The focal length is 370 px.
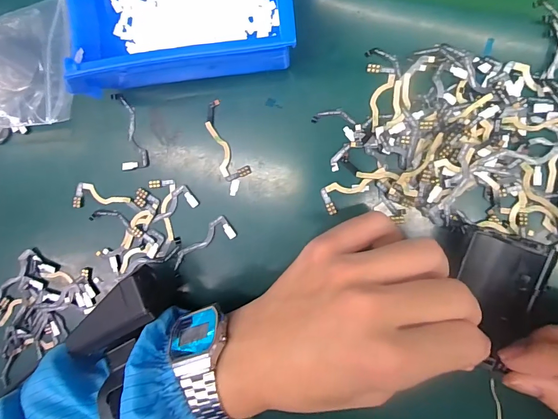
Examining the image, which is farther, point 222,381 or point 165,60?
point 165,60

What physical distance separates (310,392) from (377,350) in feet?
0.16

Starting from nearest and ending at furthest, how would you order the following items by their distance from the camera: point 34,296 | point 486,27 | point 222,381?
1. point 222,381
2. point 486,27
3. point 34,296

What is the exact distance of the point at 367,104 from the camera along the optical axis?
23.4 centimetres

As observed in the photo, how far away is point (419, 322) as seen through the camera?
0.539ft

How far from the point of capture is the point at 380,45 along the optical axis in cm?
22.9

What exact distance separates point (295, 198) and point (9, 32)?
0.757 ft

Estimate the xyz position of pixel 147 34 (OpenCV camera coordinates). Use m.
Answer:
(-0.089, -0.118, 0.242)

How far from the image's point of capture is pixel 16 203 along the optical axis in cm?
27.4

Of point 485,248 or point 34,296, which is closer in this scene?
point 485,248

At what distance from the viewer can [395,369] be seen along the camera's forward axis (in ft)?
0.51

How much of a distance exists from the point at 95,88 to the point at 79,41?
0.095 feet

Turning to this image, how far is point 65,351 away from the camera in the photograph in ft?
0.78

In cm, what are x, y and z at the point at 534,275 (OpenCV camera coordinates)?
(14.8, 3.8, 22.5)

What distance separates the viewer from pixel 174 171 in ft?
0.83

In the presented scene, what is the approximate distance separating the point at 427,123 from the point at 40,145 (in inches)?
10.53

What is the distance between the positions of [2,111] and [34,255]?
105mm

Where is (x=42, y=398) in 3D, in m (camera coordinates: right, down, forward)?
(-0.140, 0.112, 0.223)

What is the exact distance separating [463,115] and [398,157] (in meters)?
0.04

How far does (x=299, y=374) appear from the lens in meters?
0.18

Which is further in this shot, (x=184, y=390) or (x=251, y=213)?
(x=251, y=213)

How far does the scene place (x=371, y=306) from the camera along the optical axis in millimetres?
164

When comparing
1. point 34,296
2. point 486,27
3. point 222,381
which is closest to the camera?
point 222,381
